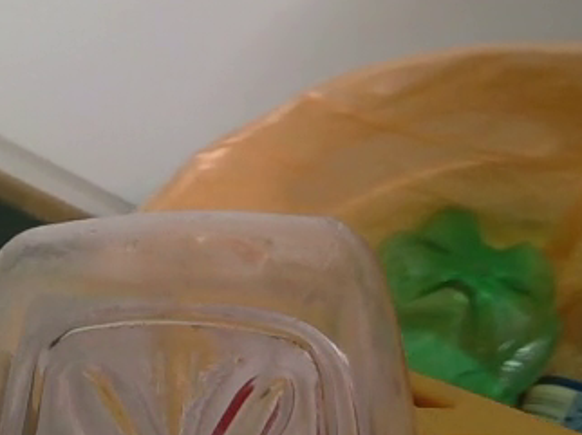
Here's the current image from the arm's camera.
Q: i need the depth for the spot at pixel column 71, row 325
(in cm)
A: 7.0 centimetres
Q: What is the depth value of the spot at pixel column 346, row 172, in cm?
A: 24.0 centimetres
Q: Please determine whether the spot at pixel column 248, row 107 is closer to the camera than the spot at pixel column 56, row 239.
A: No
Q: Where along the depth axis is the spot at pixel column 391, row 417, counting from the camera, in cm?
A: 7.1 centimetres
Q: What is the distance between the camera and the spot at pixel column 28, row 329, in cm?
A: 7.0 centimetres
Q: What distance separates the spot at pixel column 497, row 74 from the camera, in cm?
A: 18.0 centimetres
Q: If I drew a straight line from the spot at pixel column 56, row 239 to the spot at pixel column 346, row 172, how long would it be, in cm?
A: 17.2 centimetres
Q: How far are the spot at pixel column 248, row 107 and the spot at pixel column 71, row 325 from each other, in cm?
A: 50.6 centimetres
